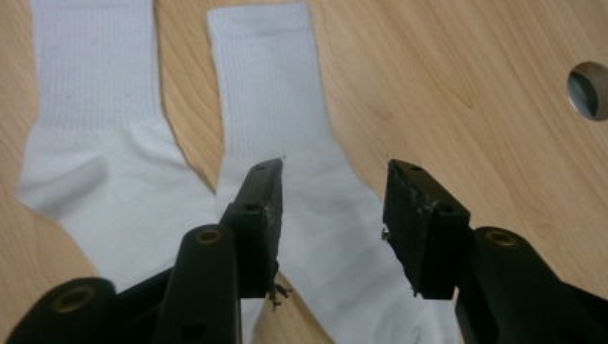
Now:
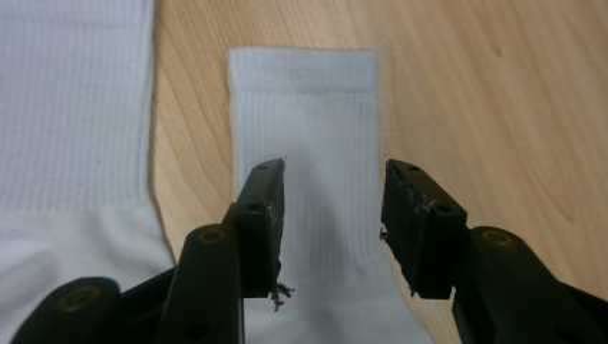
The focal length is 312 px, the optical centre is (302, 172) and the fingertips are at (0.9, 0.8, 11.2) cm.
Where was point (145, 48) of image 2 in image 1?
[149, 17]
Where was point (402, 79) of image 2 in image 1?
[331, 21]
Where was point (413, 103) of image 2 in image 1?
[341, 37]
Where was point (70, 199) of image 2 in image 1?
[111, 121]
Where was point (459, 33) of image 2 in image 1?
out of view
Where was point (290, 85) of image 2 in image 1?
[251, 31]
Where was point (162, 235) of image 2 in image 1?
[176, 142]
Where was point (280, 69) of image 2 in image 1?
[243, 20]
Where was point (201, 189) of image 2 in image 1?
[199, 109]
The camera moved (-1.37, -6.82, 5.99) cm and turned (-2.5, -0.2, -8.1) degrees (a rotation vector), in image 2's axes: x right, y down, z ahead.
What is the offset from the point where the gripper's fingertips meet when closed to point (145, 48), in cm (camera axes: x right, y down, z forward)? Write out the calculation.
Same point in image 1: (149, 17)
Lens distortion: small
Corrected for the turn = (149, 17) rotated by (2.5, 0.2, 8.1) degrees = (171, -21)
Shift in y = -21 − 48 = -69 px
Pixels from centre = -21 − 172 = -193 px
Depth = (focal length × move down − pixels from centre × move ahead) / shift = (312 × (-6.82) − (-193) × 5.99) / (-69) = (-2127.84 − (-1156.07)) / (-69) = -971.77 / (-69) = 14.1 cm
Right of the camera = (x − centre x) × depth / focal length = (145 − 302) × 14.1 / 312 = -7.1 cm
Down from the camera = (y − centre y) × depth / focal length = (48 − 172) × 14.1 / 312 = -5.6 cm
From the fingertips = (right, down, depth) − fingertips = (-7.1, -5.6, 14.1) − (0.9, 0.8, 11.2) = (-8.0, -6.4, 2.9) cm
Between the fingers? no
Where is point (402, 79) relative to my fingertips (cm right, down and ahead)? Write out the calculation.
Same point in image 1: (331, 21)
Lens distortion: small
Corrected for the turn = (331, 21) rotated by (2.5, 0.2, 8.1) degrees = (355, 10)
Shift in y = 10 − 79 = -69 px
Pixels from centre = 10 − 172 = -162 px
Depth = (focal length × move down − pixels from centre × move ahead) / shift = (312 × (-6.82) − (-162) × 5.99) / (-69) = (-2127.84 − (-970.38)) / (-69) = -1157.46 / (-69) = 16.8 cm
Right of the camera = (x − centre x) × depth / focal length = (402 − 302) × 16.8 / 312 = 5.4 cm
Down from the camera = (y − centre y) × depth / focal length = (79 − 172) × 16.8 / 312 = -5.0 cm
From the fingertips = (right, down, depth) − fingertips = (5.4, -5.0, 16.8) − (0.9, 0.8, 11.2) = (4.5, -5.8, 5.6) cm
Between the fingers? no
